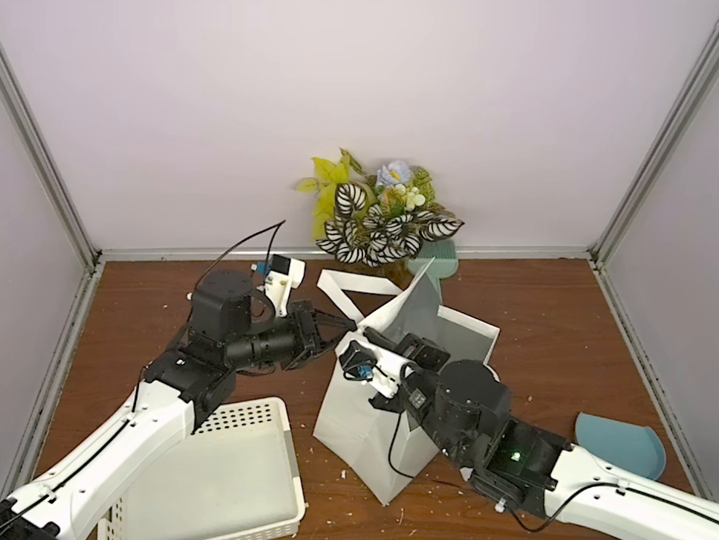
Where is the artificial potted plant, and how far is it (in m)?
(382, 218), 0.947 m
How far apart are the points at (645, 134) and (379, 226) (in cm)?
56.7
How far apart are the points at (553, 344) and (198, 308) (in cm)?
78.5
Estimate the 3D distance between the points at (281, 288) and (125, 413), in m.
0.264
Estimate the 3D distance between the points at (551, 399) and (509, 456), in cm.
50.6
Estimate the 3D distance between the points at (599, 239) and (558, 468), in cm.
87.5
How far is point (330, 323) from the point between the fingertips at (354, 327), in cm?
3.7
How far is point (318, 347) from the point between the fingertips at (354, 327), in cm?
7.8
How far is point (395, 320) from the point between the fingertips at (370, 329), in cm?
7.8
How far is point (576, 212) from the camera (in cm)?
117.6
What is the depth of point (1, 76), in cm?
90.9
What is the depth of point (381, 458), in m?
0.803
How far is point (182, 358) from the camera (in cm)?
60.7
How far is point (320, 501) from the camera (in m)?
0.879
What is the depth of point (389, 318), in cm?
76.8
